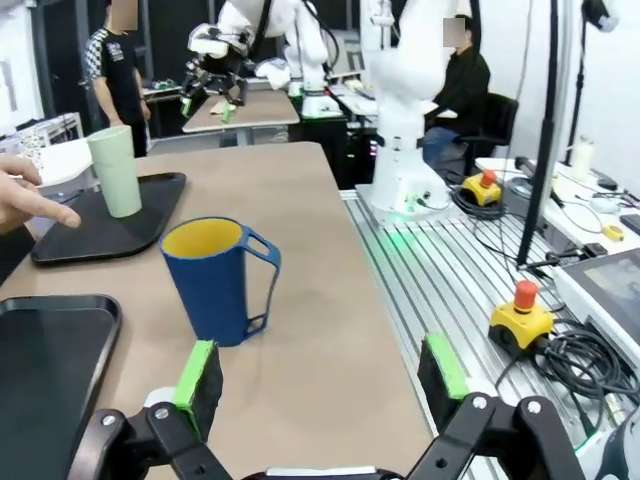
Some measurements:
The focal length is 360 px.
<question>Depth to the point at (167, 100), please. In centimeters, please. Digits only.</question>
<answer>411.1</answer>
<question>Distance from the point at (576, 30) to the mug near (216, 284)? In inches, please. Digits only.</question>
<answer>110.5</answer>
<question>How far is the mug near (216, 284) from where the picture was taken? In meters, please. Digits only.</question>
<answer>0.306</answer>
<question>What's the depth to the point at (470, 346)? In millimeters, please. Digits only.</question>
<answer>524</answer>
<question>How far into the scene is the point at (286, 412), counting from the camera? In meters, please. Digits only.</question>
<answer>0.288</answer>
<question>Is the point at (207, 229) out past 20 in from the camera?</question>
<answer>Nope.</answer>
